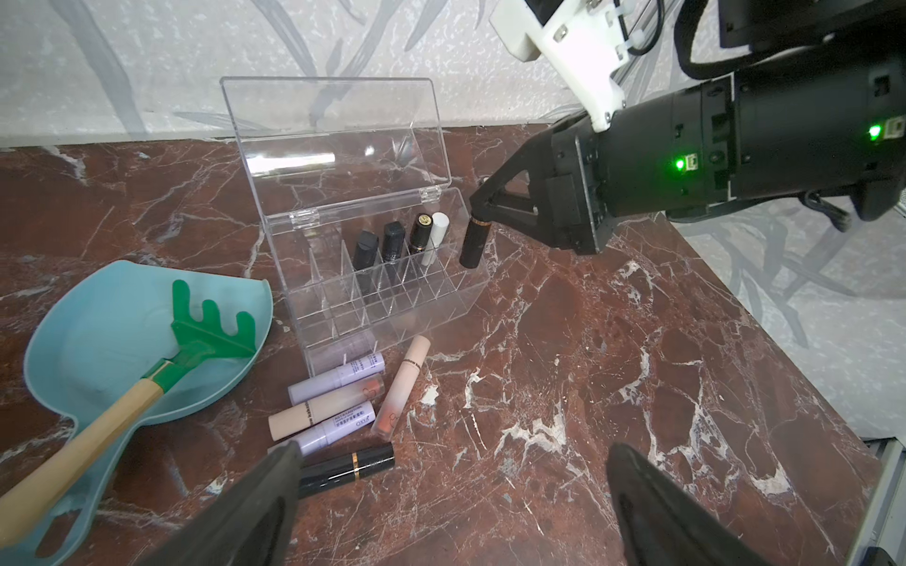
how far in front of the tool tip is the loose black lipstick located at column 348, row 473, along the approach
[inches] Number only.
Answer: 3.6
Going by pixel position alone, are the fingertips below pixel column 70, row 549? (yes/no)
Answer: No.
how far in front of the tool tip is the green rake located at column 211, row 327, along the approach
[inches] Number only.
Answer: 6.2
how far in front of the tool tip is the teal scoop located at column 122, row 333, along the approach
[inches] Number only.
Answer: 5.9
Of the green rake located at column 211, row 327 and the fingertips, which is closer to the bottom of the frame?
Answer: The fingertips.
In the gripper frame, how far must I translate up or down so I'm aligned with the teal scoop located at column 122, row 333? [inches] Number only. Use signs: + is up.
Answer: -2.5
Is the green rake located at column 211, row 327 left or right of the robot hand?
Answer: left
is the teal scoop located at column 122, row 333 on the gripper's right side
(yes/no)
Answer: No.
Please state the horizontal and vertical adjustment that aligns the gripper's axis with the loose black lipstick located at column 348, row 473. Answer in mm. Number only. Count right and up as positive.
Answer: -79, -145
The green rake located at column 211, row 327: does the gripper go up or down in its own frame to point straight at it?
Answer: down
